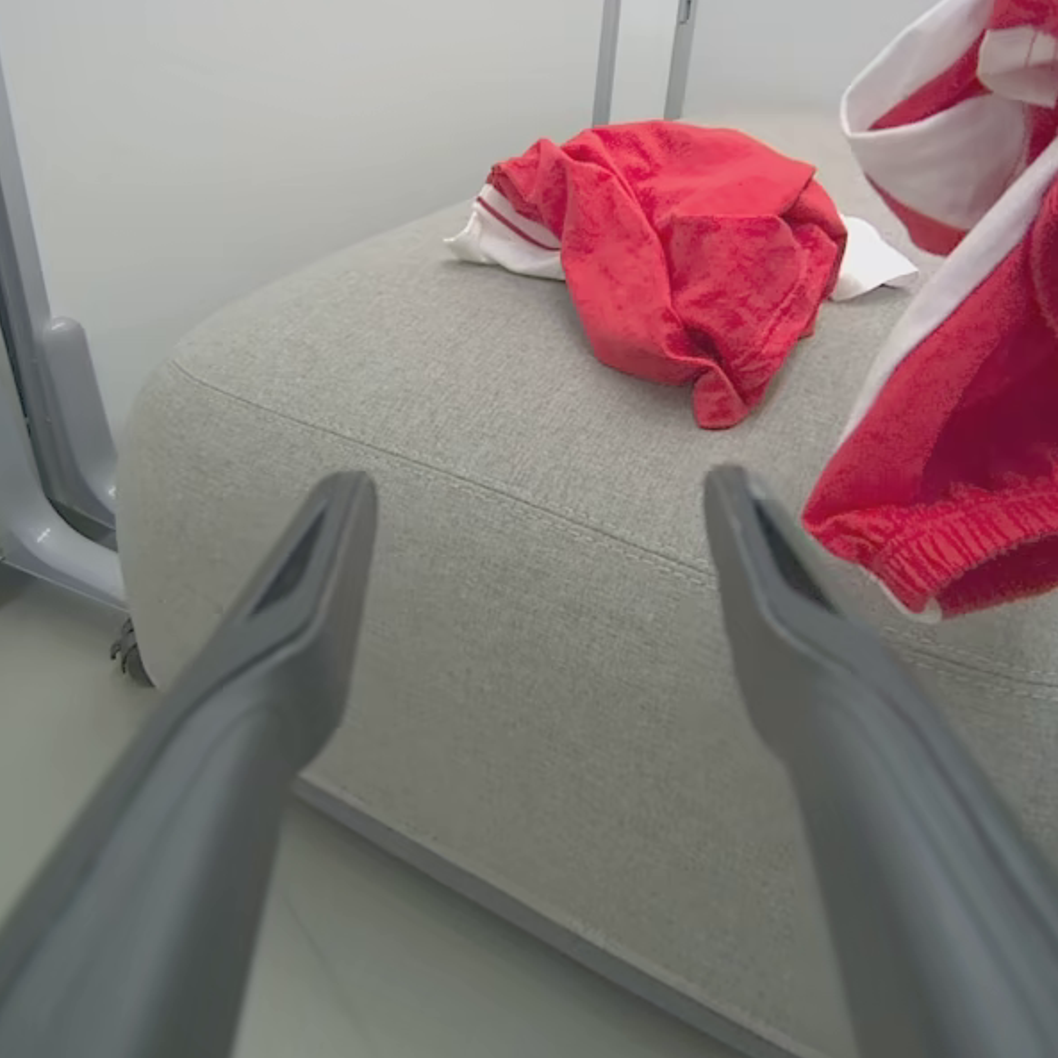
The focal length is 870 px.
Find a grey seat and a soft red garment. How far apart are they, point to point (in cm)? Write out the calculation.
Grey seat: pixel (545, 762), depth ≈ 38.9 cm
Soft red garment: pixel (687, 218), depth ≈ 39.5 cm
Gap in the image plane ≈ 25.4 cm
Depth gap = 39.5 - 38.9 = 0.6 cm
Distance = √(gap in the image plane² + depth gap²) = √(25.4² + 0.6²) = 25.4 cm
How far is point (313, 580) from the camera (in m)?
0.086
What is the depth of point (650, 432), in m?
0.392
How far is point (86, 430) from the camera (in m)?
0.761
